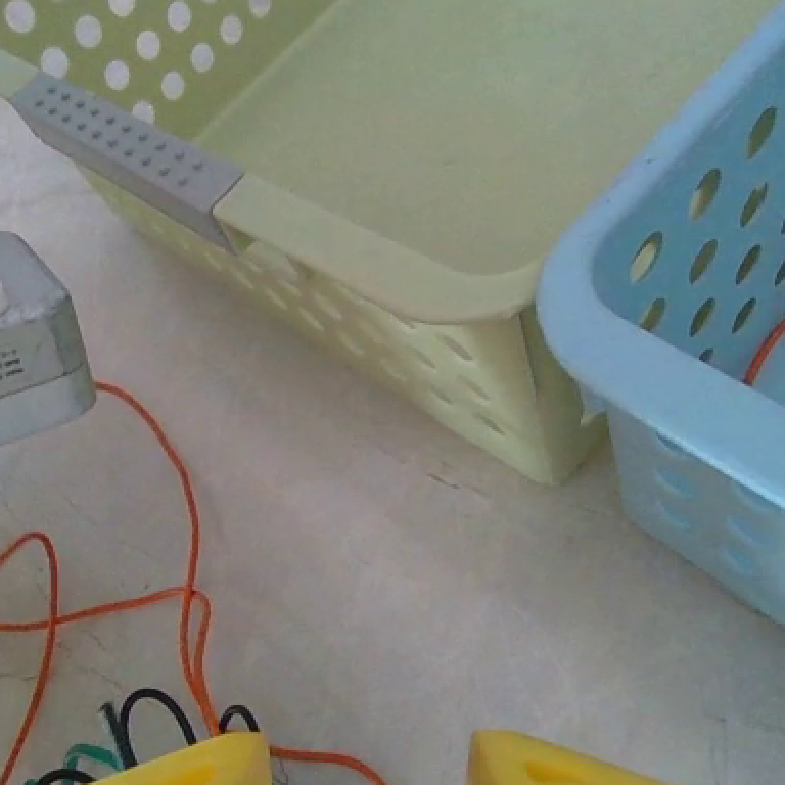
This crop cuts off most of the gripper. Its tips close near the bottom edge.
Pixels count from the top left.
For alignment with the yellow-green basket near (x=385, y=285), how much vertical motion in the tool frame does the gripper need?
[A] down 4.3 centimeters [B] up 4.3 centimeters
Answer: B
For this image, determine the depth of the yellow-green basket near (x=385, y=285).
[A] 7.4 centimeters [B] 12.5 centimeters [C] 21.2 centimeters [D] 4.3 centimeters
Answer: B
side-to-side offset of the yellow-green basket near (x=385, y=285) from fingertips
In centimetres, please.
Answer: Right 0.3 centimeters.
